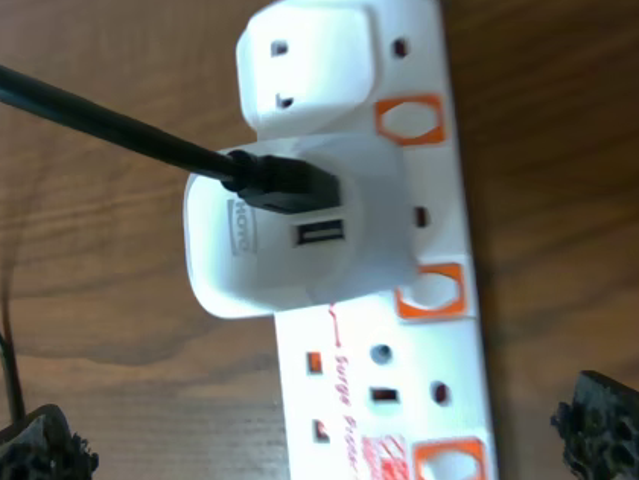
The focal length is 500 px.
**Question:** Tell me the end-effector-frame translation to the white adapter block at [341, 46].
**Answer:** Right by 0.5 in; up by 2.6 in; forward by 4.1 in.

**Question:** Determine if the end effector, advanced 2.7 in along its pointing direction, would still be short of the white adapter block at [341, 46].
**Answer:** Yes.

